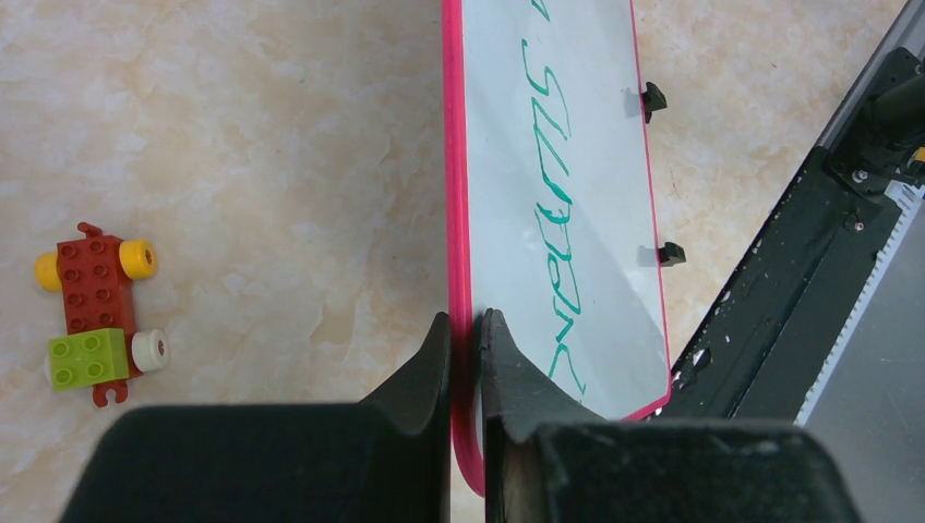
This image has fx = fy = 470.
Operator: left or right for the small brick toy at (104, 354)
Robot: left
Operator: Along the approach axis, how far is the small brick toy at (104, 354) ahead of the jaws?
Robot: 5.7 centimeters
